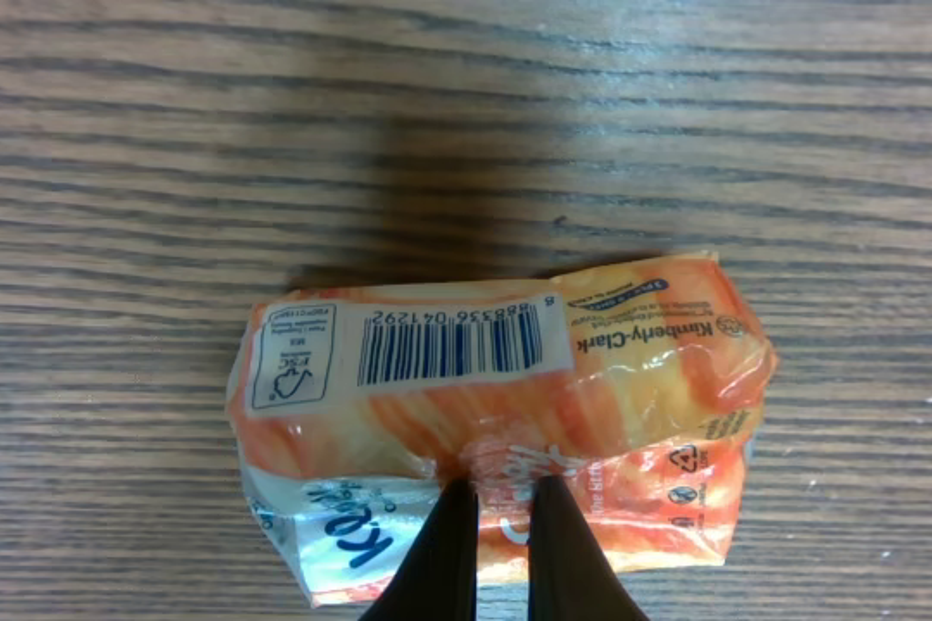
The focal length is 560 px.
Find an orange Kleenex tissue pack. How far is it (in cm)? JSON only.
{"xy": [584, 376], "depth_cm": 8.2}
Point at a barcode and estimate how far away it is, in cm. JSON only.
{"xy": [449, 347], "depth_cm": 8.6}
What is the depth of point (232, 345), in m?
0.106
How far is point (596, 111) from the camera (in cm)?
9.5
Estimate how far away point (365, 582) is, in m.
0.095
